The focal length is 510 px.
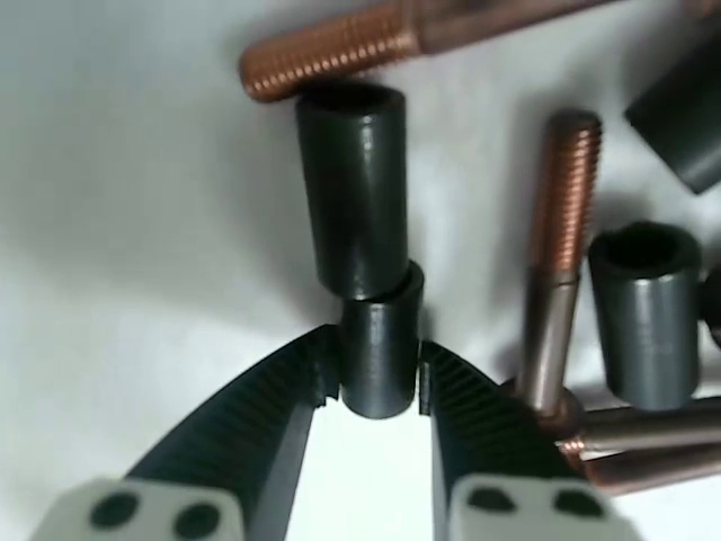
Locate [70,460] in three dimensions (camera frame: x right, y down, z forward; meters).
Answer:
(-0.108, 0.068, 0.183)

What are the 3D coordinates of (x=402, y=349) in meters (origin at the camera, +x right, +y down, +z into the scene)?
(0.007, 0.018, 0.116)

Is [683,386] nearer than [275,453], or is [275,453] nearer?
[275,453]

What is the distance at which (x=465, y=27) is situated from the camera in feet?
0.307

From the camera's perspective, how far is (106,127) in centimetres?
11.5

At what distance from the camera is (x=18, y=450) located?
183 millimetres

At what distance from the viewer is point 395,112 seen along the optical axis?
90 millimetres

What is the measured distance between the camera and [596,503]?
0.243 feet

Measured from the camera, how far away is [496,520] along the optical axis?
0.228 feet

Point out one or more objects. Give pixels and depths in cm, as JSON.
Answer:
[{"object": "short black sleeve", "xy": [382, 339], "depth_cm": 11.2}]

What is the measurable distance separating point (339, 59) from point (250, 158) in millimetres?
33

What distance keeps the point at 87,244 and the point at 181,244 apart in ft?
0.087

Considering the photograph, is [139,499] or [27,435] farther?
[27,435]

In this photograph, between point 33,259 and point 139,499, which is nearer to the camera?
point 139,499

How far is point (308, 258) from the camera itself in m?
0.128

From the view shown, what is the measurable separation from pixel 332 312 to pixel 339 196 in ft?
0.165

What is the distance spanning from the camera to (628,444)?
0.433 feet
